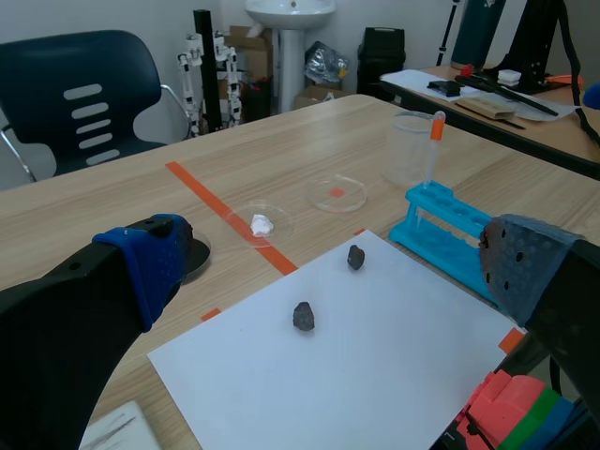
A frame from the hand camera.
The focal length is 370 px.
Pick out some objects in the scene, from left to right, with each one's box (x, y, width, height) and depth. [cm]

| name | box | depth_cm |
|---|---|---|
| dark blue chair | [0, 31, 188, 150] | 106.1 |
| white paper sheet | [149, 232, 364, 218] | 34.9 |
| clear petri dish | [223, 200, 70, 48] | 49.2 |
| cardboard box | [225, 26, 48, 56] | 202.5 |
| white crumpled piece | [250, 214, 24, 23] | 47.0 |
| cardboard box | [292, 86, 62, 24] | 218.1 |
| dark gray rock | [292, 302, 23, 29] | 35.4 |
| silver plastic bag | [305, 41, 45, 42] | 216.8 |
| clear petri dish | [306, 174, 61, 39] | 56.0 |
| dark gray rock | [348, 245, 17, 25] | 42.4 |
| black case | [357, 27, 49, 74] | 221.7 |
| white paper sheet | [381, 69, 100, 33] | 110.3 |
| clear plastic beaker | [382, 112, 55, 74] | 55.1 |
| blue test tube rack | [389, 181, 106, 123] | 43.4 |
| test tube | [425, 111, 21, 77] | 39.1 |
| white paper sheet | [480, 93, 96, 28] | 92.2 |

